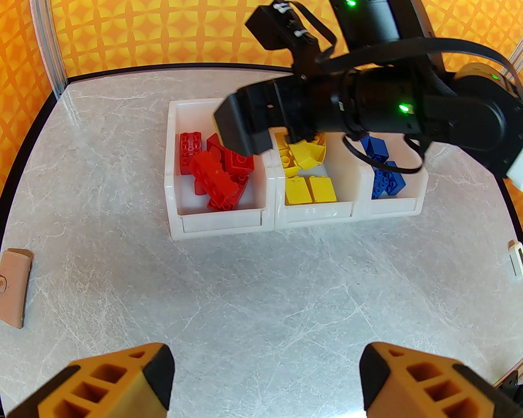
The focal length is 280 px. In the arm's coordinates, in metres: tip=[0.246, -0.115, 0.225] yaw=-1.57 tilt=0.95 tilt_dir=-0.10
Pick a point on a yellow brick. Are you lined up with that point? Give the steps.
Yellow brick: pixel (320, 186)
Spot straight below the gripper: (220, 346)
Gap right in the picture ≈ 0.125 m
Gap up in the picture ≈ 0.198 m
Picture right, in the arm's axes = (cos(yaw), sin(yaw)) = (cos(-1.57), sin(-1.57)) = (0.001, -1.000)
Picture up, in the arm's axes = (-sin(yaw), cos(yaw)) = (1.000, 0.001)
Move = gap right × picture right + gap up × picture up = 0.125 × (0.001, -1.000) + 0.198 × (1.000, 0.001) = (0.198, -0.125) m
Target = tip + move = (0.246, -0.115) + (0.198, -0.125) = (0.444, -0.240) m
Distance to move = √(0.198² + (-0.125)²) = 0.234 m
Lined up (within 0.02 m)? 0.234 ≥ 0.02, so no
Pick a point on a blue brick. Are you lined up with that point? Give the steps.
Blue brick: pixel (376, 148)
Spot straight below the gripper: (220, 346)
Gap right in the picture ≈ 0.240 m
Gap up in the picture ≈ 0.285 m
Picture right, in the arm's axes = (cos(yaw), sin(yaw)) = (cos(-1.57), sin(-1.57)) = (0.001, -1.000)
Picture up, in the arm's axes = (-sin(yaw), cos(yaw)) = (1.000, 0.001)
Move = gap right × picture right + gap up × picture up = 0.240 × (0.001, -1.000) + 0.285 × (1.000, 0.001) = (0.285, -0.240) m
Target = tip + move = (0.246, -0.115) + (0.285, -0.240) = (0.531, -0.355) m
Distance to move = √(0.285² + (-0.240)²) = 0.373 m
Lined up (within 0.02 m)? 0.373 ≥ 0.02, so no
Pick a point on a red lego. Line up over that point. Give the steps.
Red lego: pixel (217, 183)
Spot straight below the gripper: (220, 346)
Gap right in the picture ≈ -0.010 m
Gap up in the picture ≈ 0.188 m
Picture right, in the arm's axes = (cos(yaw), sin(yaw)) = (cos(-1.57), sin(-1.57)) = (0.001, -1.000)
Picture up, in the arm's axes = (-sin(yaw), cos(yaw)) = (1.000, 0.001)
Move = gap right × picture right + gap up × picture up = -0.010 × (0.001, -1.000) + 0.188 × (1.000, 0.001) = (0.188, 0.010) m
Target = tip + move = (0.246, -0.115) + (0.188, 0.010) = (0.434, -0.105) m
Distance to move = √(0.188² + 0.010²) = 0.188 m
Lined up before the move (within 0.02 m)? 0.188 ≥ 0.02, so no
